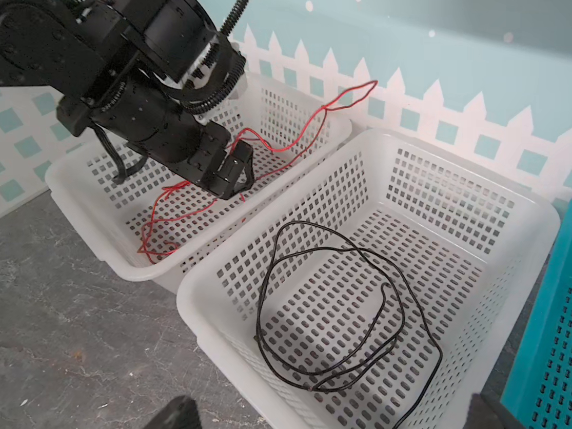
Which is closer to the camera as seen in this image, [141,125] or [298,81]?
[141,125]

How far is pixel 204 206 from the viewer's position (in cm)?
56.8

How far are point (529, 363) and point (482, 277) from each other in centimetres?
18.2

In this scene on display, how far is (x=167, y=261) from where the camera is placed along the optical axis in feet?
1.221

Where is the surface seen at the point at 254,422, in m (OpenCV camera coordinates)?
(-0.030, 0.199, 0.355)

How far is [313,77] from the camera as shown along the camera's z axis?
611 mm

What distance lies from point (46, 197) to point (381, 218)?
0.547 metres

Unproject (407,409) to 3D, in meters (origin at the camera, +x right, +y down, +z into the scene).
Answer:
(0.125, 0.186, 0.332)

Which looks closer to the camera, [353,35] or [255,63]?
[353,35]

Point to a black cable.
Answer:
[302, 228]

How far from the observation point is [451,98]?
46.5 cm

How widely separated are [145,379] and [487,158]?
51.8 cm

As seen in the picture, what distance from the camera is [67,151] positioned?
2.374ft

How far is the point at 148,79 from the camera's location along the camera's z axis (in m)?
0.325

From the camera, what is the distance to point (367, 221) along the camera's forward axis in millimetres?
508

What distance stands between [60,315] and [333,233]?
0.356 metres

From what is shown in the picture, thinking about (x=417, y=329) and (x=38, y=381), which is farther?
(x=38, y=381)

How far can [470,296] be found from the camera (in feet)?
1.324
